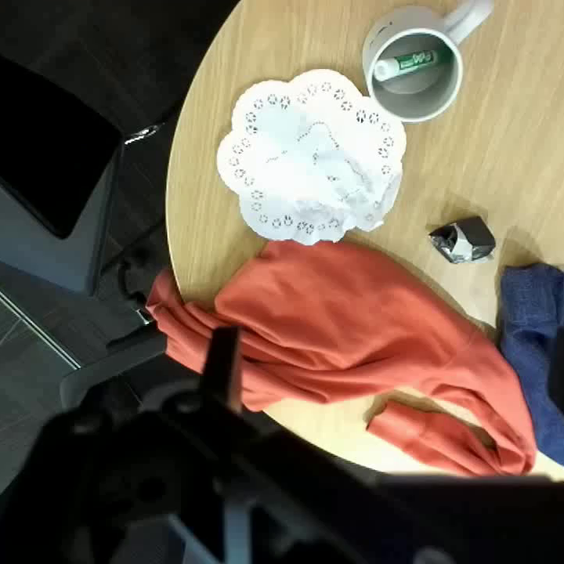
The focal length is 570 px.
The scene depth at the white lacy doily near [314, 143] is 682 mm.
The physical width of the white lacy doily near [314, 143] comes out to 226 mm.
